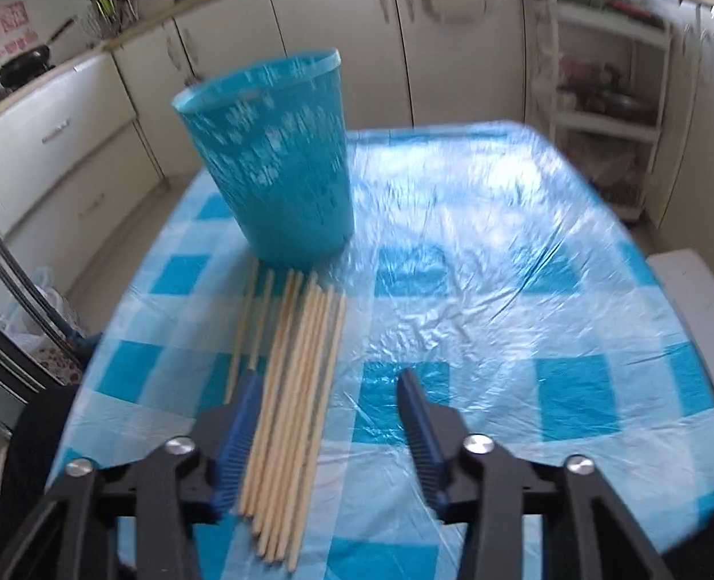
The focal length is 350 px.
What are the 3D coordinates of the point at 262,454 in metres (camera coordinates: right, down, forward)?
(-0.054, 0.096, 0.184)

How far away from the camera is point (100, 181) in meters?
1.02

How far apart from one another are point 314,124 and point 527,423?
22.6 cm

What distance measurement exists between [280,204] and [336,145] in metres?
0.06

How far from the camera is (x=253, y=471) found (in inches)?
6.97

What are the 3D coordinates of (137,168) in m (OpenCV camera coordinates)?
(-0.919, -0.521, 1.214)

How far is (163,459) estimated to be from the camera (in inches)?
2.61

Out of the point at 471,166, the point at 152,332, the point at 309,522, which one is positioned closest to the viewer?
the point at 309,522

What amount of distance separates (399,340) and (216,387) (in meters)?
0.13

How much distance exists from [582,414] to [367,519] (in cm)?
13.7

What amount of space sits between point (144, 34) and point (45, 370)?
1.20m

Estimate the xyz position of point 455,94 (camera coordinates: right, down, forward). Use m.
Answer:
(0.310, -0.594, 0.926)

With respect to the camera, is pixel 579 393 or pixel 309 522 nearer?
pixel 309 522

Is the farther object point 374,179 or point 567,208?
point 374,179

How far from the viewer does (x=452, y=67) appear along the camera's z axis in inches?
33.87

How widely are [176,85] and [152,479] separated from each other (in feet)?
4.56

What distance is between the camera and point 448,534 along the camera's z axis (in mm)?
140

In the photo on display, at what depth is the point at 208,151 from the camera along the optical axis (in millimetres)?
213

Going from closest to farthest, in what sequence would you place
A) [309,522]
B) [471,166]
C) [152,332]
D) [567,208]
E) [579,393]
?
[309,522] < [579,393] < [152,332] < [567,208] < [471,166]

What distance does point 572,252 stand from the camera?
0.841 ft

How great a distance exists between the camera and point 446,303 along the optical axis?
247 mm

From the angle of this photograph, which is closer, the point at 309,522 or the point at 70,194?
the point at 309,522

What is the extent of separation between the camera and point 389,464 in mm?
174
